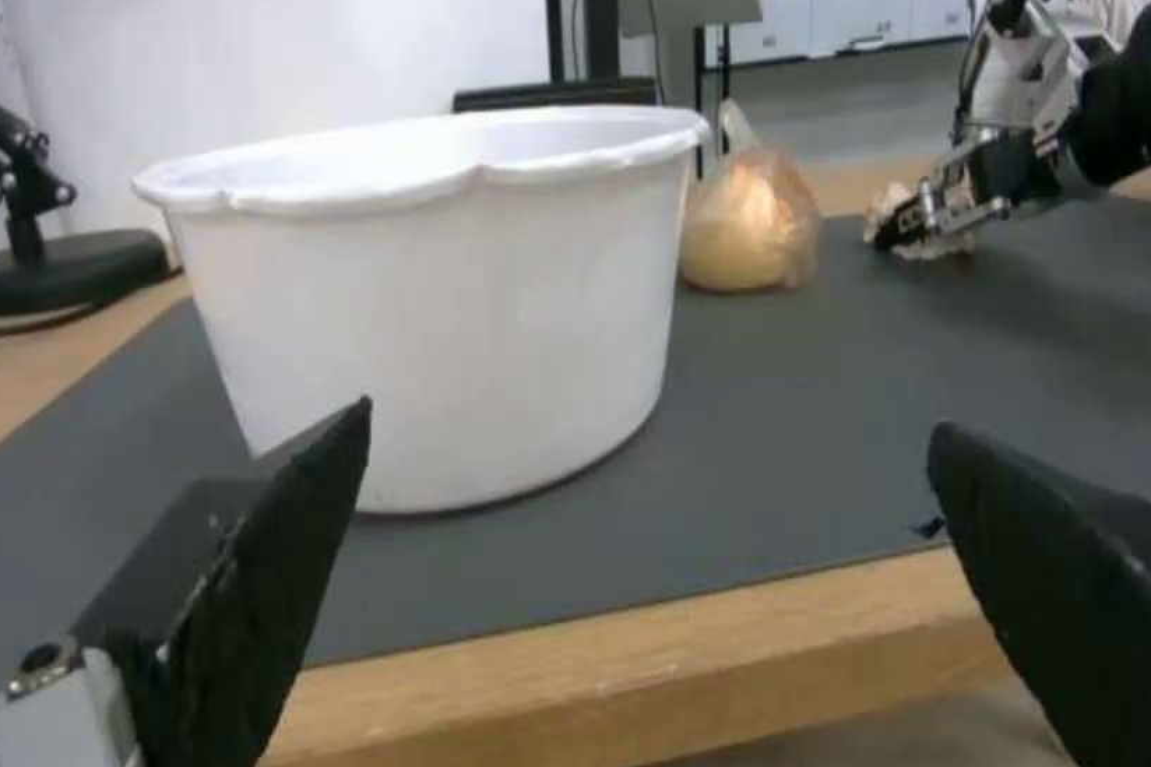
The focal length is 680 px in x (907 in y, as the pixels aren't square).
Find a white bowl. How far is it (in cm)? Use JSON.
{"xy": [467, 270], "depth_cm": 19.8}
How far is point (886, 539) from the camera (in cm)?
21.2
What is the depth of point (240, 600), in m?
0.082
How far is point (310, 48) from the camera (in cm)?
70.7
